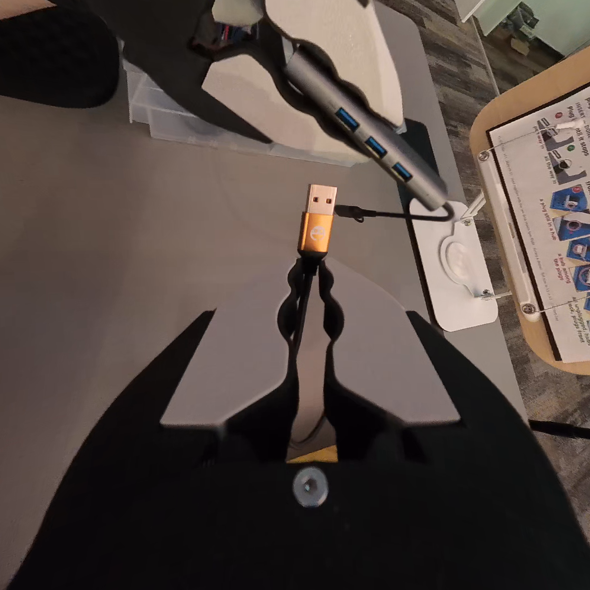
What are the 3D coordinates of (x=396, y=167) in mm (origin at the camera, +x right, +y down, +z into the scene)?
(55, -69, 153)

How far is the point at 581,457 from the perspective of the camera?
1.738m

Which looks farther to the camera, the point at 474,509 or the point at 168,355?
the point at 168,355

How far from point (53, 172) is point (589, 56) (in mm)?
552

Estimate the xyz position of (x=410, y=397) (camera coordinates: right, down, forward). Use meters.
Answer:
(0.027, 0.023, 0.069)

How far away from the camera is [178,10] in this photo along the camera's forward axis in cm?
11.5

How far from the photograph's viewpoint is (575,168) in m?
0.296

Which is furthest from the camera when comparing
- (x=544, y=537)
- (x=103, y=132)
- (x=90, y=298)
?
(x=103, y=132)

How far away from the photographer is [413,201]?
0.476 m

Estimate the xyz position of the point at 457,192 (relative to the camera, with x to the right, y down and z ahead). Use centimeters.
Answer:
(31.3, -19.9, 54.3)

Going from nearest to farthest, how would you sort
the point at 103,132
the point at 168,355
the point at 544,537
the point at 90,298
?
the point at 544,537
the point at 168,355
the point at 90,298
the point at 103,132

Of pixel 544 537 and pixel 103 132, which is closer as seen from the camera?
pixel 544 537

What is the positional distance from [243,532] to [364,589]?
0.018 metres

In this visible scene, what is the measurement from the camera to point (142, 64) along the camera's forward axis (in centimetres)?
13.2

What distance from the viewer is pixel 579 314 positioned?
296 mm

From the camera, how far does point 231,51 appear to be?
0.415ft

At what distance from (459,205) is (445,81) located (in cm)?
220.0

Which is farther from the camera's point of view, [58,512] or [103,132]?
[103,132]

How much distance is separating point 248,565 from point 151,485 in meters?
0.024

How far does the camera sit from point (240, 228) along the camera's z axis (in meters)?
0.345

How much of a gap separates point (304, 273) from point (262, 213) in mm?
238

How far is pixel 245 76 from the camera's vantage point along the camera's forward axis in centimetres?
13.2

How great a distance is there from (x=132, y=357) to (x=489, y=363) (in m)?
0.510
